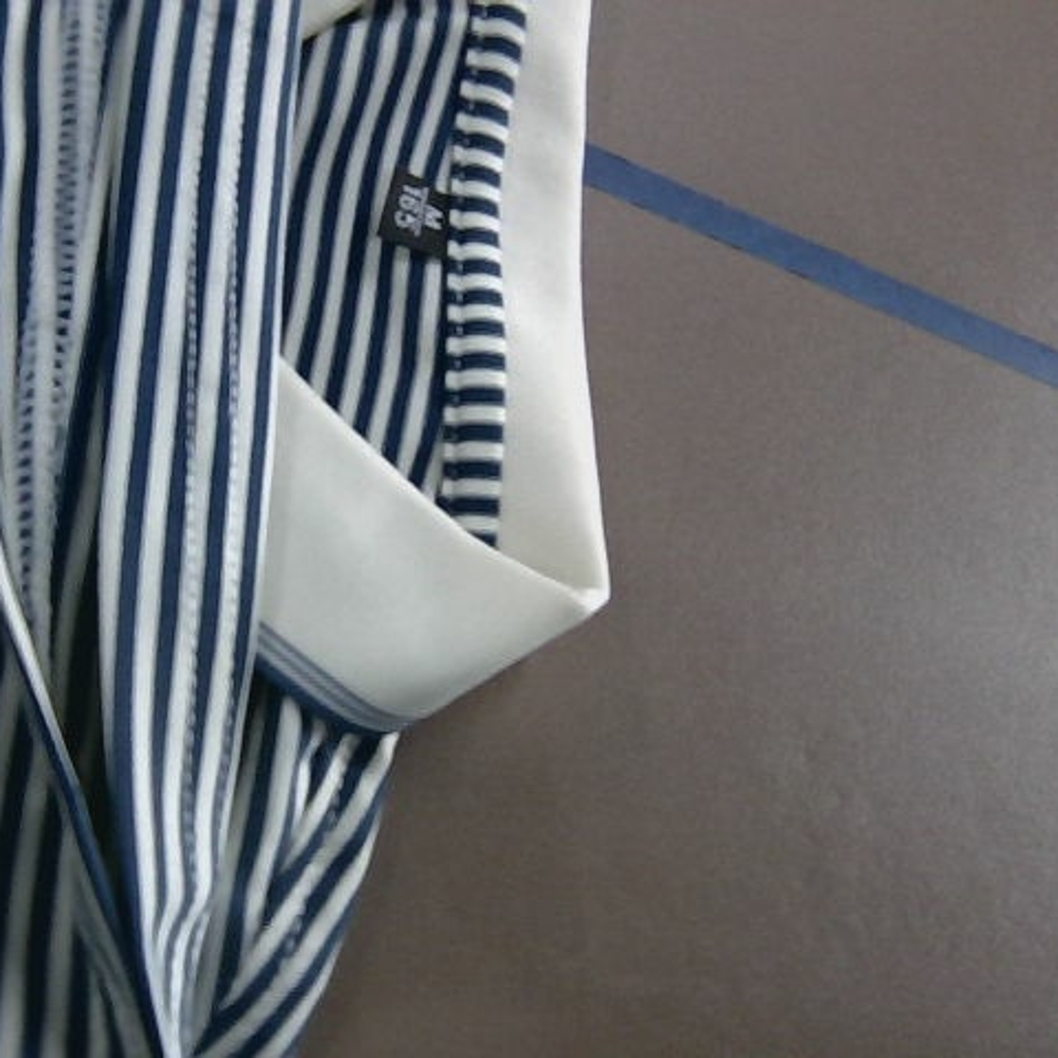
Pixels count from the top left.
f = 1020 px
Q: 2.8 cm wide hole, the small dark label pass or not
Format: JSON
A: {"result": true}
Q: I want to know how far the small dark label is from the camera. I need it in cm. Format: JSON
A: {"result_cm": 18.8}
